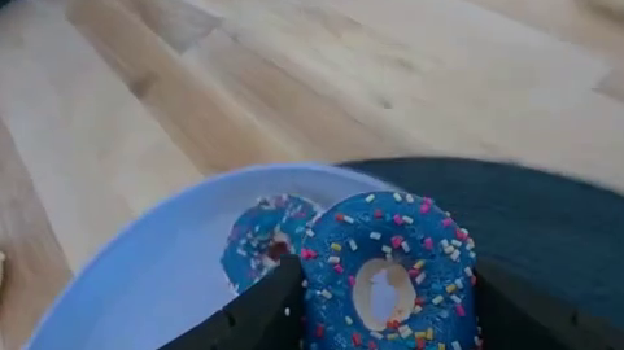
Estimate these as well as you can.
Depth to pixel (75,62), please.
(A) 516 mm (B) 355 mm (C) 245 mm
(B) 355 mm
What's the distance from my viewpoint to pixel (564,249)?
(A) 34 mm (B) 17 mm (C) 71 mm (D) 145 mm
(D) 145 mm
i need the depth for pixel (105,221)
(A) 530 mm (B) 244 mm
(B) 244 mm
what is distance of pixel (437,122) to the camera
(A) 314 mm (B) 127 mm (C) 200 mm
(C) 200 mm
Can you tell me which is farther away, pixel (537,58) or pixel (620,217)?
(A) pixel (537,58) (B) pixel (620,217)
(A) pixel (537,58)
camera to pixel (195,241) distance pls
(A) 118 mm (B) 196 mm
(B) 196 mm
